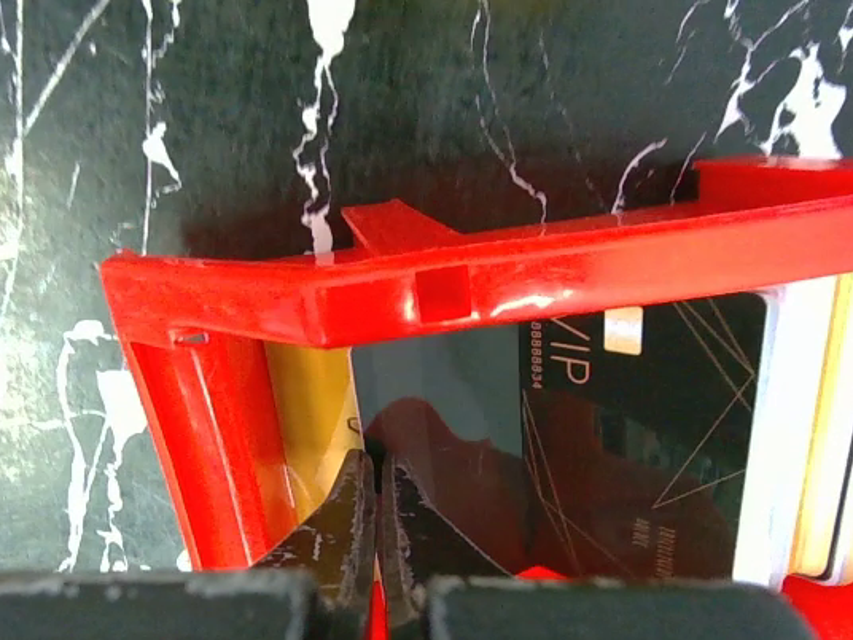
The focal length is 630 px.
<question>Sideways adjustment for the red tray located at (510, 287)? Report lengths in centimeters.</question>
<answer>Roughly 1.8 cm to the right.</answer>
